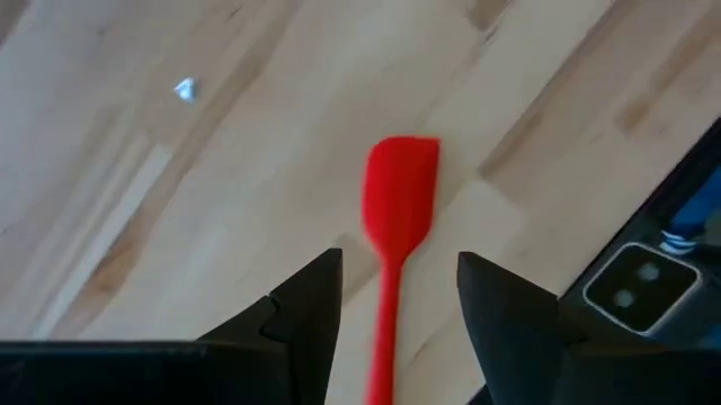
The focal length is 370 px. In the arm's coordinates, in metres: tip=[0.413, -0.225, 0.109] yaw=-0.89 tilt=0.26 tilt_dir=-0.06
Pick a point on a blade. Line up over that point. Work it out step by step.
Blade: pixel (400, 191)
Spot straight below the gripper: (351, 214)
Error right in the picture ≈ 0.025 m
Error up in the picture ≈ 0.013 m
Picture right, in the arm's axes = (cos(yaw), sin(yaw)) = (cos(-0.89), sin(-0.89)) = (0.629, -0.777)
Picture up, in the arm's axes = (-sin(yaw), cos(yaw)) = (0.777, 0.629)
Move = error right × picture right + error up × picture up = 0.025 × (0.629, -0.777) + 0.013 × (0.777, 0.629) = (0.026, -0.011) m
Goal = tip + move = (0.413, -0.225) + (0.026, -0.011) = (0.439, -0.236) m
Length of the move = √(0.026² + (-0.011)²) = 0.028 m
Lined up to begin with (within 0.02 m)? 0.028 ≥ 0.02, so no
